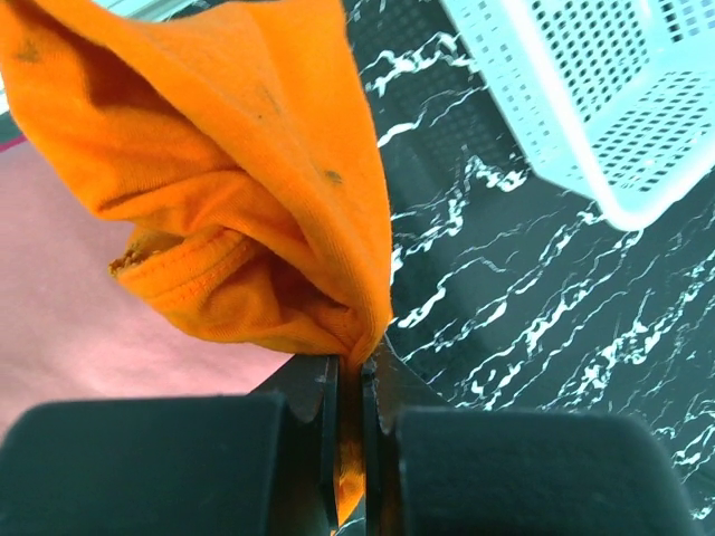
In this image, the depth of point (644, 252) is roughly 0.484 metres.
Measured in 3D, the distance from point (626, 238) to point (98, 144) is 0.510 metres.
Relative to the camera, point (508, 80) sits at a depth of 0.339 metres.
The z-distance from the camera to point (666, 79) is 0.419 metres.
Between point (666, 79) and point (644, 252), the distance is 0.179 metres.
Straight-line distance, point (508, 80) to point (525, 334): 0.241 metres.
Looking at point (501, 373) and point (98, 144), the camera sits closer to point (98, 144).
